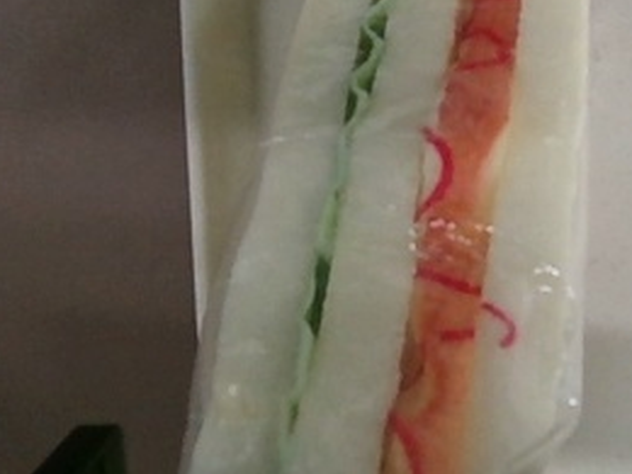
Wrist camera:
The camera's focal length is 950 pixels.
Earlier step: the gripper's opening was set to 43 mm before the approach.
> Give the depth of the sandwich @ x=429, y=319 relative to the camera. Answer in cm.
12.5 cm
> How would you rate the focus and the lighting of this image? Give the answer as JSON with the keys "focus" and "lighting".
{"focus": "soft and slightly blurry", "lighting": "dim"}
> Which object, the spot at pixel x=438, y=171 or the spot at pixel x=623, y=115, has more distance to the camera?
the spot at pixel x=623, y=115
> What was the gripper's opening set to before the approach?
The gripper's opening was set to 43 mm.
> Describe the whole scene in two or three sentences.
Something wrapped in clear plastic fills much of the view, with pale white layers around a thin green strip and an orange-red strip with thin bright red shreds. The area to the left is a plain grey-brown, and a pale surface shows along the right edge. A small dark shape sits in the bottom left corner.
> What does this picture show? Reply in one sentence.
It shows a close-up of a sandwich in clear plastic wrap, with layers of white bread, a green leafy filling and an orange-red filling.
